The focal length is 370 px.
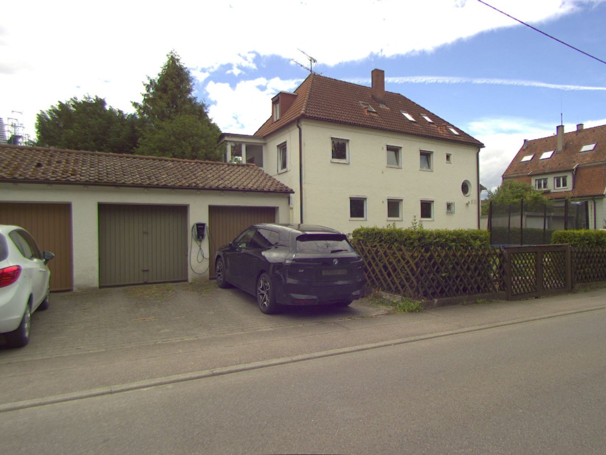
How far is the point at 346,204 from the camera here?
19.2 metres

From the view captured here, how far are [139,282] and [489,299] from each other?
28.8 ft

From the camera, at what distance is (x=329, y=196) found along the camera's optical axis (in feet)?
61.4

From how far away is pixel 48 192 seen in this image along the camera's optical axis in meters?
8.98

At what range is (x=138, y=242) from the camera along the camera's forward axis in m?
10.2

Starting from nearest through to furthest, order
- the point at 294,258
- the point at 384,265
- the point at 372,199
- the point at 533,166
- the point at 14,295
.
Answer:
1. the point at 14,295
2. the point at 294,258
3. the point at 384,265
4. the point at 372,199
5. the point at 533,166

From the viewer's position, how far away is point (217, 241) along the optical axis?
11295 mm

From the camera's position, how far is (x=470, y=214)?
78.9ft

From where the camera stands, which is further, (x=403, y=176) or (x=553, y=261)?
(x=403, y=176)

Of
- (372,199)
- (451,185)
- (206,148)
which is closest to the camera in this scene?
(206,148)

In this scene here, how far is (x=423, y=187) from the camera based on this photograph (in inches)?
864

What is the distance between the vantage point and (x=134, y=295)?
8.34 meters

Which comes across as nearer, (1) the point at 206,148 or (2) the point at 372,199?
(1) the point at 206,148

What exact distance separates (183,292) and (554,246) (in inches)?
400

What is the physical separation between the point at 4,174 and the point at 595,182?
135 feet

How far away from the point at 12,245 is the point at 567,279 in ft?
42.7

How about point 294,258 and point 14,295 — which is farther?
point 294,258

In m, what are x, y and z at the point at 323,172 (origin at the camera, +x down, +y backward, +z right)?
(-2.63, -18.55, 1.01)

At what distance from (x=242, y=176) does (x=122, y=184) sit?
12.6 ft

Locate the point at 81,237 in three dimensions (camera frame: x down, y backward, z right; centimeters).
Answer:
(25, -930, -548)

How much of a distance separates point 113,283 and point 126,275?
0.36m

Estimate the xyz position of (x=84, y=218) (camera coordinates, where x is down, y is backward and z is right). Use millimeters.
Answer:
(-215, -9334, -5417)

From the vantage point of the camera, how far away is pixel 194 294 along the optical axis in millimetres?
8545
